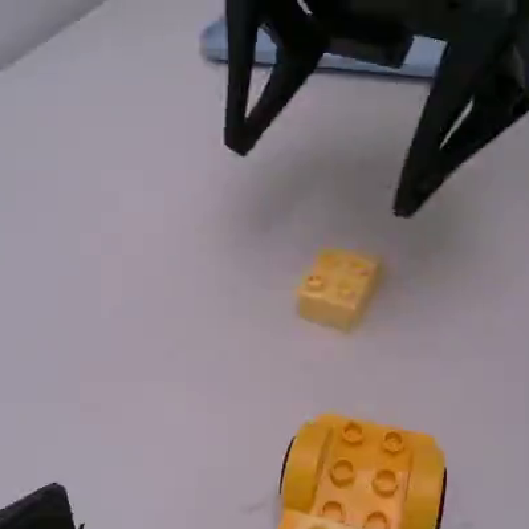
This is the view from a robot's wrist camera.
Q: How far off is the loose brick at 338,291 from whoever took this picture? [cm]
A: The camera is 25.7 centimeters from the loose brick at 338,291.
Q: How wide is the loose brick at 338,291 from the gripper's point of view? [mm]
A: roughly 35 millimeters
